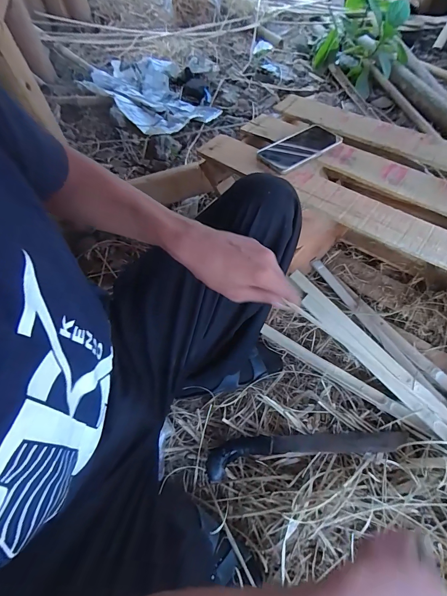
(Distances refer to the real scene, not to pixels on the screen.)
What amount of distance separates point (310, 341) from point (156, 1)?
1.799 m

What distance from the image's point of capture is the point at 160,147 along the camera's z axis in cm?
106.2

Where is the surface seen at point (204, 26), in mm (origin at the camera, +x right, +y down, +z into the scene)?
(-58, -1232, 1445)

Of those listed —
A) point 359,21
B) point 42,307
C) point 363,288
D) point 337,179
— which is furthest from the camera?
point 359,21

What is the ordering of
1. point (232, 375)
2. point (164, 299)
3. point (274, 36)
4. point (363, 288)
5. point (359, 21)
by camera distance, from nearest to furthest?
1. point (164, 299)
2. point (232, 375)
3. point (363, 288)
4. point (359, 21)
5. point (274, 36)

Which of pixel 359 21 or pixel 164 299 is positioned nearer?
pixel 164 299

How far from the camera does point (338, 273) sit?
0.745 m

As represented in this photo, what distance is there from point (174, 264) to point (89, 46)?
145.1cm

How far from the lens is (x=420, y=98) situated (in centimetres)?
106.7

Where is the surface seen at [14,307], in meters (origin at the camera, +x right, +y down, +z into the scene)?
(-0.127, 0.006, 0.219)

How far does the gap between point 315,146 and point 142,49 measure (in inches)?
48.12

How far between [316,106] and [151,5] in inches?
53.00

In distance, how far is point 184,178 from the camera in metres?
0.876

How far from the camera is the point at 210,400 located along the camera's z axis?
0.664m

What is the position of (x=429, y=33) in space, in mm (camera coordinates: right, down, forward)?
(980, -1243, 1330)

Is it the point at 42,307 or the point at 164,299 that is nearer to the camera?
the point at 42,307

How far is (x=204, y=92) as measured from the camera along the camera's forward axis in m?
1.245

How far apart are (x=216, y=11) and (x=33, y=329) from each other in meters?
1.845

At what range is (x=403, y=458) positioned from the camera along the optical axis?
53.5cm

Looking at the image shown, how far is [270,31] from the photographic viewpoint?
1.441 metres

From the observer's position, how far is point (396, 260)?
0.746m

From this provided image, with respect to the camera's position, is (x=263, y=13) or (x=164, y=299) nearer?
(x=164, y=299)

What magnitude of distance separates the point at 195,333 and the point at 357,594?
0.342m
